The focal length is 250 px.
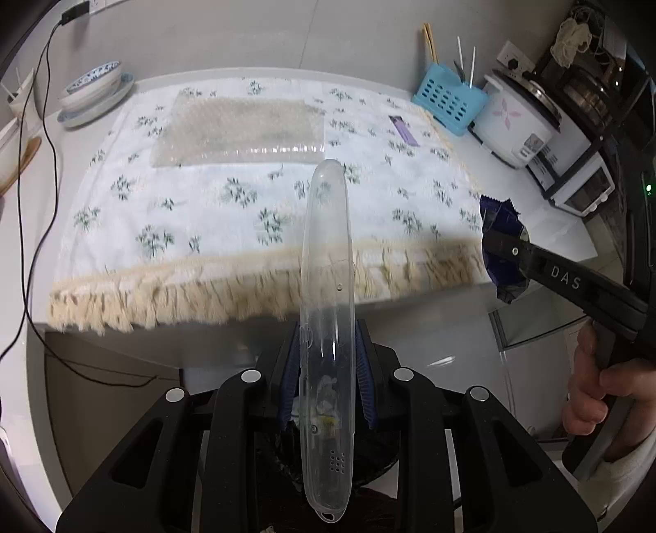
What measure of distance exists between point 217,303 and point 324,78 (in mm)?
536

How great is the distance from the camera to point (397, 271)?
25.5 centimetres

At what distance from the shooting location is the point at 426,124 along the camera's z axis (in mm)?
432

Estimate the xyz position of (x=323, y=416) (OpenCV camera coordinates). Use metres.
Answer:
(-0.001, 0.058, 0.088)

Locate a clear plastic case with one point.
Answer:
(326, 312)

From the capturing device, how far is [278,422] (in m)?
0.062

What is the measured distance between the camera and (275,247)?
23.1 centimetres

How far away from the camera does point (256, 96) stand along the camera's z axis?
1.152 ft

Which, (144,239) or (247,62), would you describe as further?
(247,62)

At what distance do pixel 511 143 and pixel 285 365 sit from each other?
27.36 inches

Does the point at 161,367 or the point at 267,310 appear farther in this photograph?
the point at 161,367

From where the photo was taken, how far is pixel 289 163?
28.9cm

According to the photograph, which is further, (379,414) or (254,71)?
(254,71)

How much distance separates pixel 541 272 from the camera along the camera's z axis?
0.356ft

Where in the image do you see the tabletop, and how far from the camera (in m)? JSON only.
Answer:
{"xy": [533, 213], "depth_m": 0.450}

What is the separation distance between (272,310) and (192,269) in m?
0.081

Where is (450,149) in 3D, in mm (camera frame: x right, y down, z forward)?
(252, -243, 424)

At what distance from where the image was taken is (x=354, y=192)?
29.2 centimetres

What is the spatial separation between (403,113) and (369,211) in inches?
12.40
